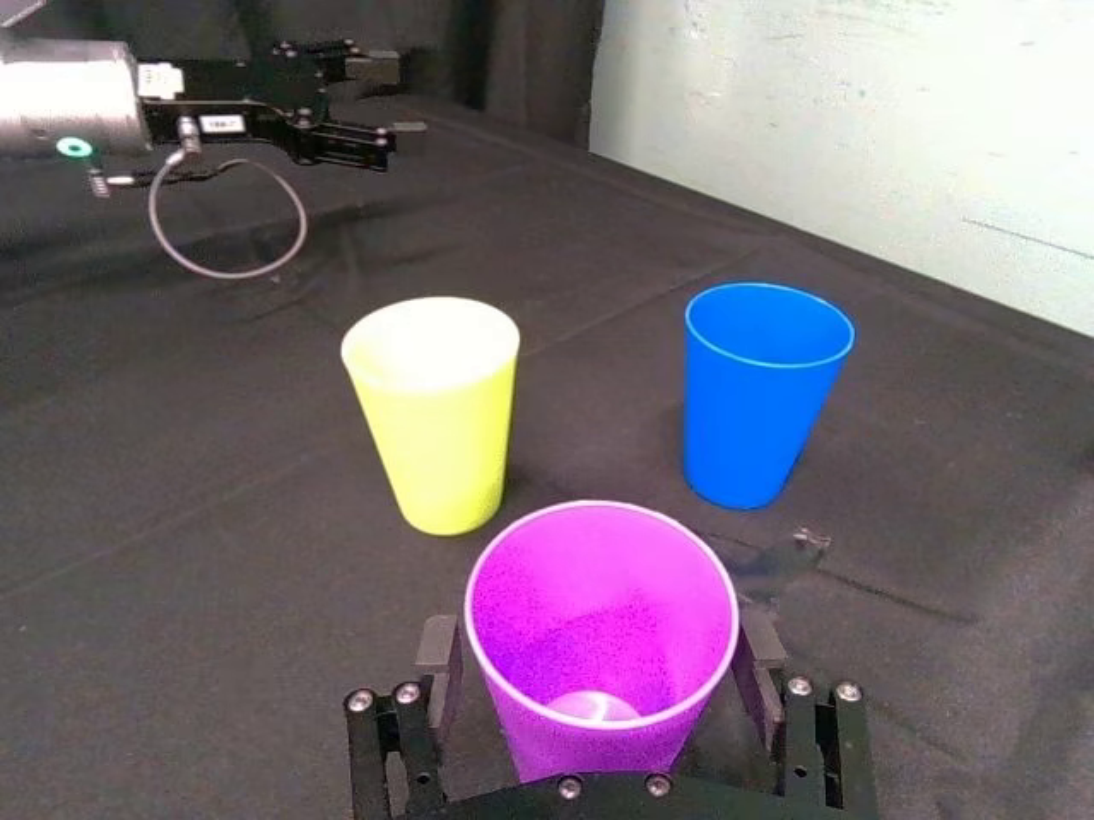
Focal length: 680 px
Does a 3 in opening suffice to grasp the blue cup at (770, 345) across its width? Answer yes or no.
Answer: Yes
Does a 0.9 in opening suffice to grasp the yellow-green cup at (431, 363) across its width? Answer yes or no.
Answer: No
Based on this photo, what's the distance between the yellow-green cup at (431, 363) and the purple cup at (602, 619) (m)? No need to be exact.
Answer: 0.13 m
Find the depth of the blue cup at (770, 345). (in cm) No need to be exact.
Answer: 30 cm
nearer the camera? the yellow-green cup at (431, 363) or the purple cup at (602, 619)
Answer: The purple cup
